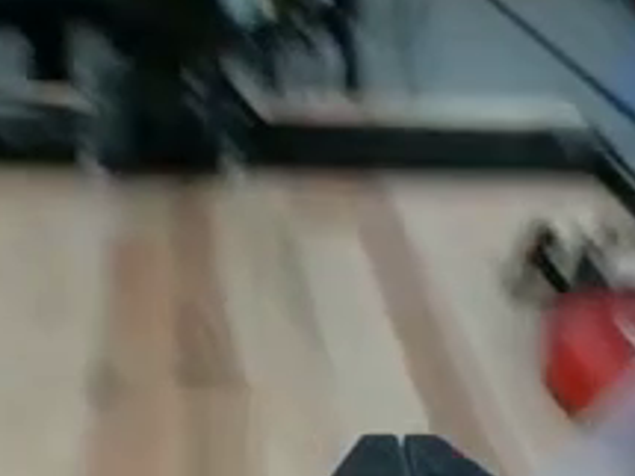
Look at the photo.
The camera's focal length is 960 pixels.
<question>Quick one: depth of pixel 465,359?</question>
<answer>554 millimetres</answer>
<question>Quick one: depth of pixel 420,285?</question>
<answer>626 millimetres</answer>
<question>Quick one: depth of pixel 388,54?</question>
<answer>3747 millimetres</answer>
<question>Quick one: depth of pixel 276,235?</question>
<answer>674 millimetres</answer>
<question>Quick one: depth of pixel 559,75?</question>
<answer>3693 millimetres</answer>
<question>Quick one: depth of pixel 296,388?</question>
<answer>514 millimetres</answer>
